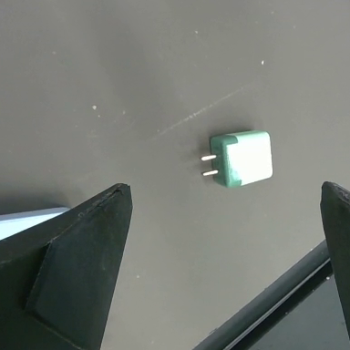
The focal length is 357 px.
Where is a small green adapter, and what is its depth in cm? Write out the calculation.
Position in the image: (240, 159)
Edge pixels: (210, 162), (271, 155)
Size in pixels = sqrt((271 - 210)^2 + (162 - 155)^2) = 61 px
Physical size ≈ 5.1 cm
Distance from the camera = focal length * physical size / size in pixels = 357 * 5.1 / 61 = 29.8 cm
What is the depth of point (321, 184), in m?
0.361
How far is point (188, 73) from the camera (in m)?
0.287
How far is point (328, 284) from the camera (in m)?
0.377
